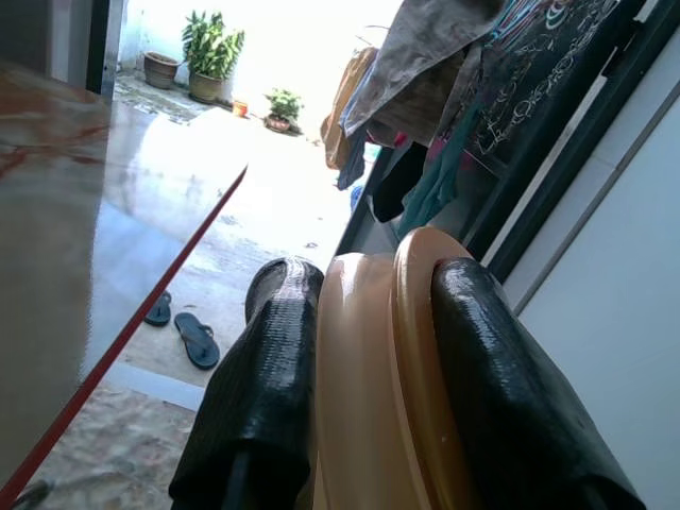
Q: Which one's nearer, the point at (x=434, y=35) or the point at (x=612, y=175)?
(a) the point at (x=434, y=35)
(b) the point at (x=612, y=175)
A: (b) the point at (x=612, y=175)
Q: For the log: distance between the point at (x=541, y=223) and the point at (x=612, y=175)?
(a) 156 mm
(b) 321 mm
A: (a) 156 mm
Q: Would you say the point at (x=514, y=245) sits under 500 mm away from the camera?
(a) No
(b) Yes
A: (a) No
Q: Report the depth value at the point at (x=436, y=112).
(a) 669 mm
(b) 940 mm
A: (b) 940 mm
Q: So how far away from us is the point at (x=650, y=113) in this picture?
(a) 680 mm
(b) 2648 mm
(c) 1342 mm
A: (a) 680 mm
